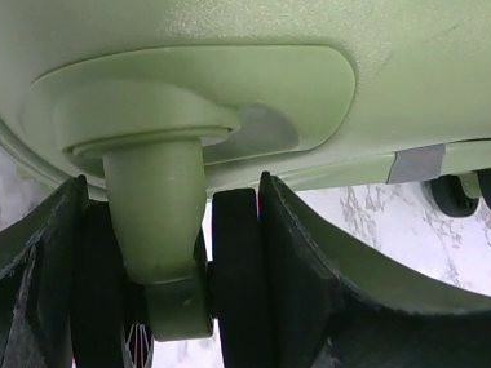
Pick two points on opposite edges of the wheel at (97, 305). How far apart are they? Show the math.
True span: about 1.7 cm
Opposite edges: (70, 310), (143, 298)
Apparent span = sqrt((143 - 70)^2 + (310 - 298)^2) = 74 px
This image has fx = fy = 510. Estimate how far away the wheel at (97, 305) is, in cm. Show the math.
Depth = focal length * true span / apparent span = 510 * 1.7 / 74 = 11.7 cm
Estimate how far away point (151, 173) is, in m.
0.11
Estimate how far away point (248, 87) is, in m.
0.11
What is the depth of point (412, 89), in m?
0.13
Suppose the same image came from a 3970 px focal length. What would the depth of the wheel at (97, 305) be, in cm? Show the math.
Depth = focal length * true span / apparent span = 3970 * 1.7 / 74 = 91.2 cm
